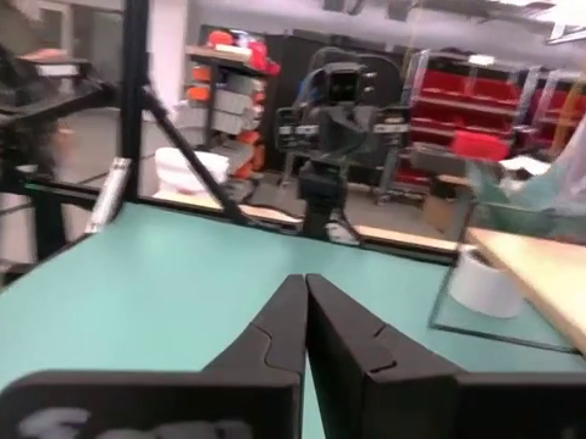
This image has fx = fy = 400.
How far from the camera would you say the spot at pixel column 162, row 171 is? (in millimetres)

roughly 2156 mm

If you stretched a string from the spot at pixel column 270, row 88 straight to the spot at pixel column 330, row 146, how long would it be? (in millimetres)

roughly 3493 mm

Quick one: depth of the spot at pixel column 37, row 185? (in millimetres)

roughly 729 mm

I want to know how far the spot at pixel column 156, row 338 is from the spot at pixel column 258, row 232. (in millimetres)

roughly 334 mm

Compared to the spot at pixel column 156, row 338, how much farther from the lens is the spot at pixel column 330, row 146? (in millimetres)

roughly 122 mm

